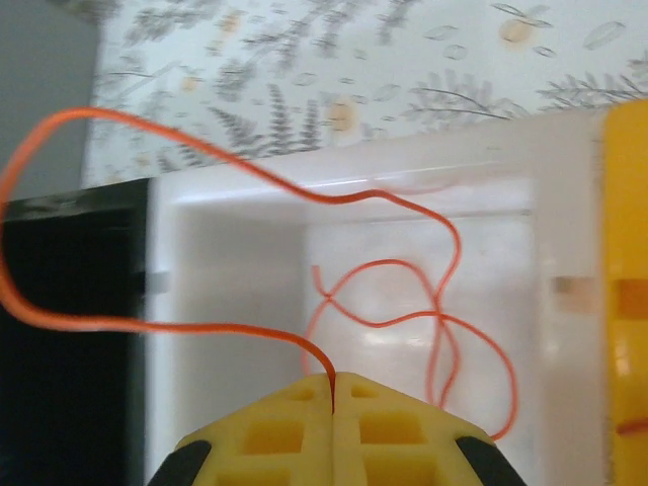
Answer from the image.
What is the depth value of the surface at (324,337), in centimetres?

18.3 cm.

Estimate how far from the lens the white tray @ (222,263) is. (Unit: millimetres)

135 mm.

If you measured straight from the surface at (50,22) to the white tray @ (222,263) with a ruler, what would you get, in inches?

9.3 in.

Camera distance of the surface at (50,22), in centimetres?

25.1 cm.

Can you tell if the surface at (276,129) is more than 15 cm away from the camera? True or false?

True.

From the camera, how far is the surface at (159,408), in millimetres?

123 mm.

